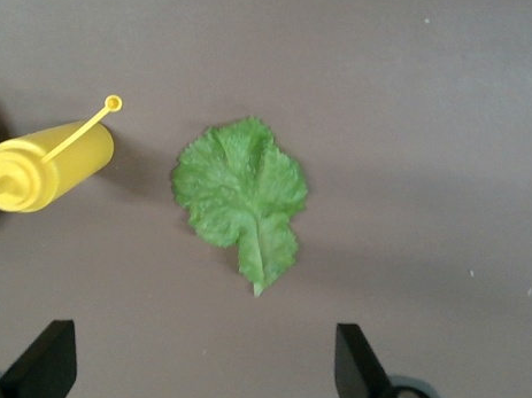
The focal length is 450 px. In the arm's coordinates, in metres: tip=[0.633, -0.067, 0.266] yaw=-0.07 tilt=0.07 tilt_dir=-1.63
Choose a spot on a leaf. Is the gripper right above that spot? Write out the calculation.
Leaf: pixel (239, 187)
Where the gripper would land: (223, 187)
Error right in the image ~ 0.014 m
Error up in the image ~ 0.000 m
Image right, in the arm's axes = (cos(yaw), sin(yaw)) = (cos(-0.07), sin(-0.07)) = (0.998, -0.070)
Image up, in the arm's axes = (-sin(yaw), cos(yaw)) = (0.070, 0.998)
Move = error right * image right + error up * image up = 0.014 * (0.998, -0.070) + 0.000 * (0.070, 0.998) = (0.014, -0.001) m
Target = tip + move = (0.633, -0.067) + (0.014, -0.001) = (0.647, -0.068) m
Distance to move = sqrt(0.014**2 + (-0.001)**2) = 0.014 m
Lined up (within 0.02 m)? 0.014 < 0.02, so yes
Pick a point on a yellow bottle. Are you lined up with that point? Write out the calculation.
Yellow bottle: pixel (32, 169)
Where the gripper would land: (223, 187)
Error right in the image ~ -0.111 m
Error up in the image ~ 0.042 m
Image right, in the arm's axes = (cos(yaw), sin(yaw)) = (cos(-0.07), sin(-0.07)) = (0.998, -0.070)
Image up, in the arm's axes = (-sin(yaw), cos(yaw)) = (0.070, 0.998)
Move = error right * image right + error up * image up = -0.111 * (0.998, -0.070) + 0.042 * (0.070, 0.998) = (-0.108, 0.050) m
Target = tip + move = (0.633, -0.067) + (-0.108, 0.050) = (0.525, -0.017) m
Distance to move = sqrt((-0.108)**2 + 0.050**2) = 0.119 m
Lined up (within 0.02 m)? 0.119 >= 0.02, so no
